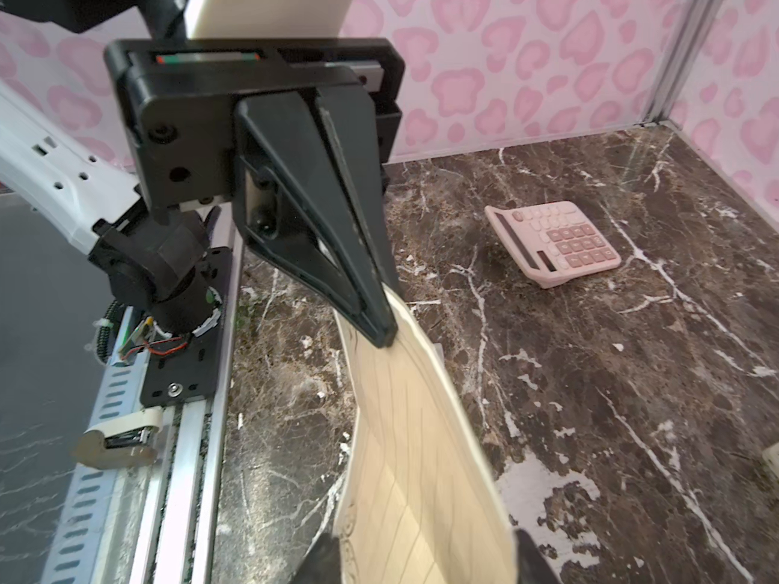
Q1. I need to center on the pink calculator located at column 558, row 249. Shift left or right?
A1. right

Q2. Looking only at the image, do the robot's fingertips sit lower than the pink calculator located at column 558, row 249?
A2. yes

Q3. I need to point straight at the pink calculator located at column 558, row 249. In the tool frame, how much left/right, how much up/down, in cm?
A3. 17.4 to the right, 9.5 down

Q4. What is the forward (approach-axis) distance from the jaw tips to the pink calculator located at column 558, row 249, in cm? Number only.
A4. 40.0

